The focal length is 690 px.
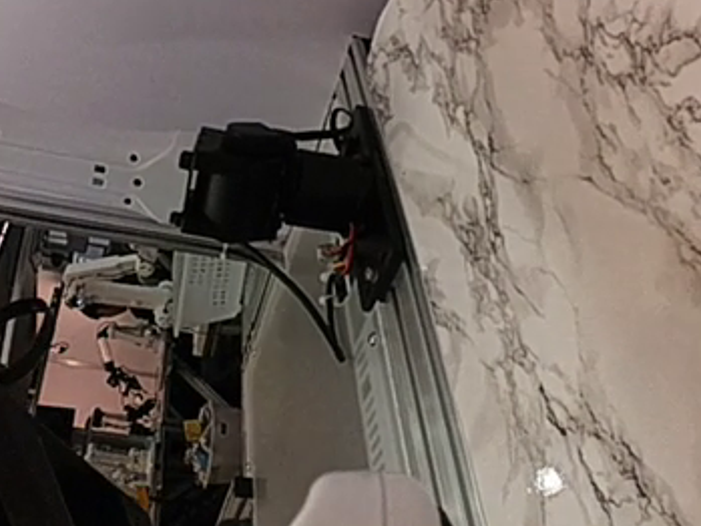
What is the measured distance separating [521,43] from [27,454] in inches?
12.23

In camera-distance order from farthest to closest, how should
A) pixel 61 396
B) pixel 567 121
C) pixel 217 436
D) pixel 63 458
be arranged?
1. pixel 61 396
2. pixel 217 436
3. pixel 567 121
4. pixel 63 458

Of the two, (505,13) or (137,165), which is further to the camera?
(137,165)

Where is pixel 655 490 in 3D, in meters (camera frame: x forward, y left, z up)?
(0.216, -0.105, -0.080)

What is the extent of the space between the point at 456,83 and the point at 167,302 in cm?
114.0

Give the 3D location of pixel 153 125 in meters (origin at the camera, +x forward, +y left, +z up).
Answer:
(0.728, 0.216, 0.149)

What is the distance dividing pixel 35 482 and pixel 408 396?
0.321 meters

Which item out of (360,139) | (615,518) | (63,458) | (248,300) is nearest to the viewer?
(63,458)

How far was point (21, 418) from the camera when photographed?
0.151m

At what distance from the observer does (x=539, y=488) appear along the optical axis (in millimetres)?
283

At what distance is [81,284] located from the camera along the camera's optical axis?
1407 mm

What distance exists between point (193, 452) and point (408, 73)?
226.9 cm

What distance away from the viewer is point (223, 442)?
2440 mm

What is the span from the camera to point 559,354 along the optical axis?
0.287 m

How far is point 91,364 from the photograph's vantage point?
3.797 meters

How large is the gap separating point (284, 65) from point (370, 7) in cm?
10.9

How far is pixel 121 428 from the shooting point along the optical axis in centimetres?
350.3

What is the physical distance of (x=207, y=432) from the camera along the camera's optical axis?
246.7 centimetres

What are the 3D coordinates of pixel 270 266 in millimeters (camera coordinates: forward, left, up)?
(845, 98, -4)

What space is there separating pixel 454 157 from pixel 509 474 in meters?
0.196

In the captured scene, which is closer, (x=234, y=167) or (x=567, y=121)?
(x=567, y=121)

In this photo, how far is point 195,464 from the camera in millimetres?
2537

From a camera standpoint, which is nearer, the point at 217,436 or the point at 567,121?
the point at 567,121
